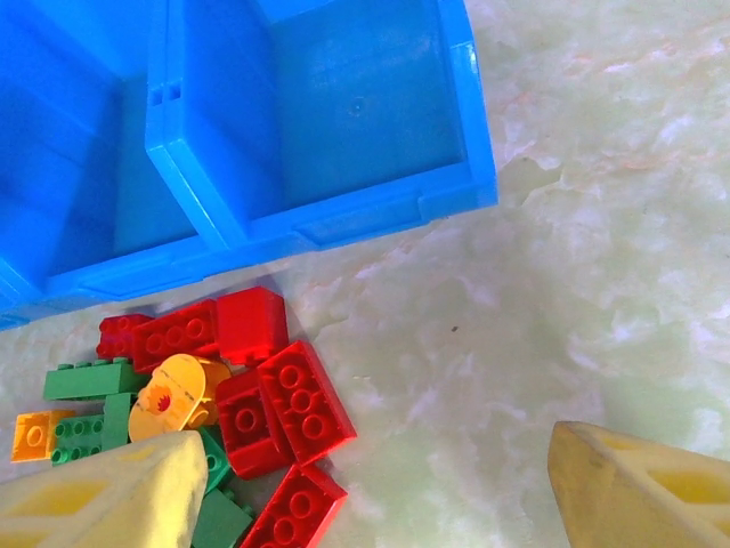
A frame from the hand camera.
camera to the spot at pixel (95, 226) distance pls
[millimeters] 341 mm.
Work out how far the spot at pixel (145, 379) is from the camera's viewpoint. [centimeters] About 30 cm from the camera.
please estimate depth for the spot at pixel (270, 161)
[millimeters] Roughly 310 mm from the viewpoint.
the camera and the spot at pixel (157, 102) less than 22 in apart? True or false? true
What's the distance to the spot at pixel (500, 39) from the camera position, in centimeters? Close to 31 cm.
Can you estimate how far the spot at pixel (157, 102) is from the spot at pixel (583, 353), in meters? ~0.26 m
